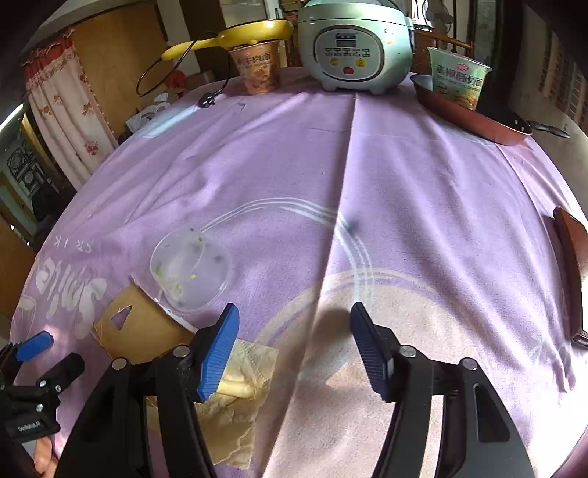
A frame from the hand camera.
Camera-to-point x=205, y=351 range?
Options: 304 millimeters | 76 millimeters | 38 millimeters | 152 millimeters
76 millimeters
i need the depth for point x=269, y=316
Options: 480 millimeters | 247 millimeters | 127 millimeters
127 millimeters
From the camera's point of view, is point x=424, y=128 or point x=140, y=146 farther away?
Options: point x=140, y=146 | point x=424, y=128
point x=140, y=146
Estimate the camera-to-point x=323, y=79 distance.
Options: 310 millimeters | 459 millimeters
310 millimeters
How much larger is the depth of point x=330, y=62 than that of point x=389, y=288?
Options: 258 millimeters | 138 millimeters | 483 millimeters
138 millimeters
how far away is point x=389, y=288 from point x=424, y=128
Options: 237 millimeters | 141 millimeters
237 millimeters
